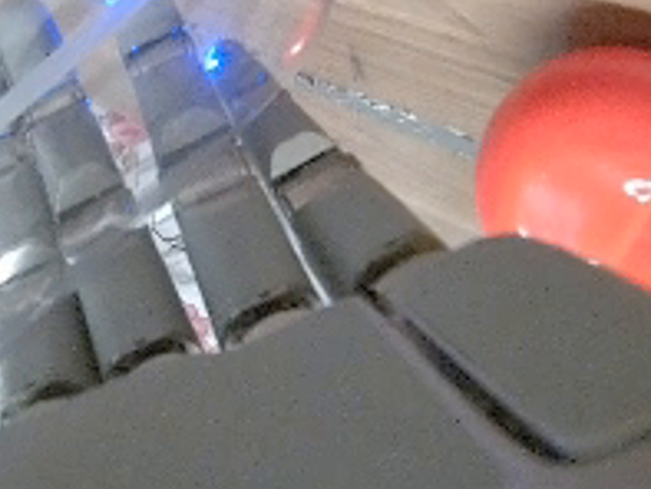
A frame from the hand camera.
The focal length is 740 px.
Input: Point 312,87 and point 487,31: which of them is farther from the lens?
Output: point 312,87
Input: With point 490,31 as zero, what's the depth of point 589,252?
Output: -3.8 cm
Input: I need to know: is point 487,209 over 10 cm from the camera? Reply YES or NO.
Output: YES
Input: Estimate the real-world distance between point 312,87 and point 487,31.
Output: 12.2 cm
